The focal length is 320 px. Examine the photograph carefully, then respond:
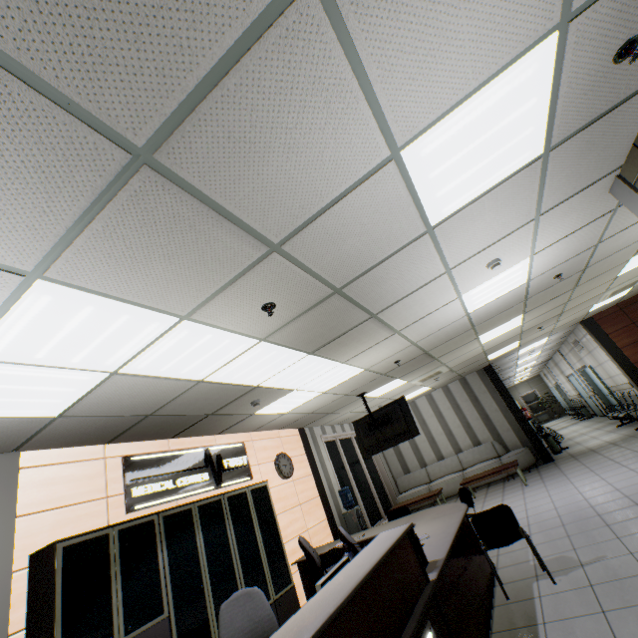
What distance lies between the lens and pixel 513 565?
13.9ft

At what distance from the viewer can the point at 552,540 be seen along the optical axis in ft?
14.7

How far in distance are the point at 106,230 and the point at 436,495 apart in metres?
10.0

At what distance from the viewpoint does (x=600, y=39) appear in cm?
181

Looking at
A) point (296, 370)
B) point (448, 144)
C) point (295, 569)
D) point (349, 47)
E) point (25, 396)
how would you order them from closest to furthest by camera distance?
point (349, 47), point (448, 144), point (25, 396), point (296, 370), point (295, 569)

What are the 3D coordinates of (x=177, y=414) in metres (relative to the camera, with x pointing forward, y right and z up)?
(4.46, -1.97, -1.33)

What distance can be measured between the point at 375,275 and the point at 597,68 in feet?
6.58

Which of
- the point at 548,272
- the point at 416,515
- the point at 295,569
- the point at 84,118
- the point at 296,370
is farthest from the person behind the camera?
the point at 295,569

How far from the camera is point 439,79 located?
5.49ft

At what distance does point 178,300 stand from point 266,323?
0.96 meters

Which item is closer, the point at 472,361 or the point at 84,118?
the point at 84,118

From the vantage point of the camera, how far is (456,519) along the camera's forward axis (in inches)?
166

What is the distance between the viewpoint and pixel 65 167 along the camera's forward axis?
1406mm

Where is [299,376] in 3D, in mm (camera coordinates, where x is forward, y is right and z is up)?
(4938, -301, -887)

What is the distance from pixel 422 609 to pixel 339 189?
296 centimetres

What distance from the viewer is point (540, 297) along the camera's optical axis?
19.9ft

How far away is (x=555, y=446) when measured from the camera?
10.5 metres

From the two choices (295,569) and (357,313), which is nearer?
(357,313)

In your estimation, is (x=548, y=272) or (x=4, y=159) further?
(x=548, y=272)

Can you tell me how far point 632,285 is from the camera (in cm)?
795

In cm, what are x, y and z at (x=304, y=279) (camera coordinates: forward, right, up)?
(278, -13, 34)

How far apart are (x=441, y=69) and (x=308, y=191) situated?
92 centimetres

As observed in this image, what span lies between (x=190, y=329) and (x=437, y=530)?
12.9ft
